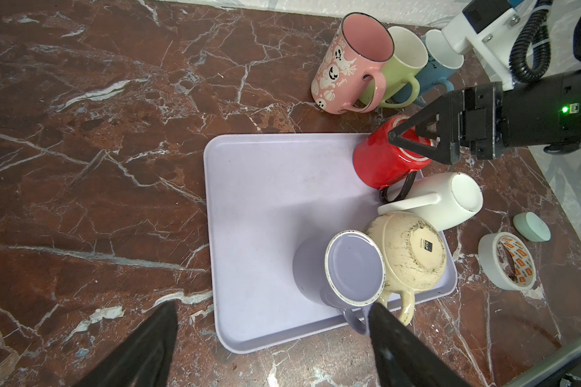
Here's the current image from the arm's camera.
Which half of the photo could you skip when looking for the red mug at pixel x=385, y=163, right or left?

left

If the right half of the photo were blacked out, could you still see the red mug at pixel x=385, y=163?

no

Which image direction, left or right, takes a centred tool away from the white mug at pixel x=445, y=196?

left

